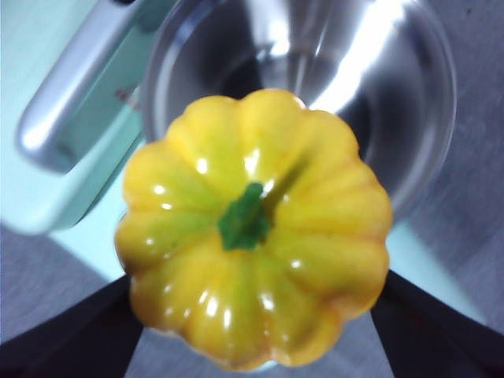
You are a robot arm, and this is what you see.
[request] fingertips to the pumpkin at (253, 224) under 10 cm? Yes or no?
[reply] yes
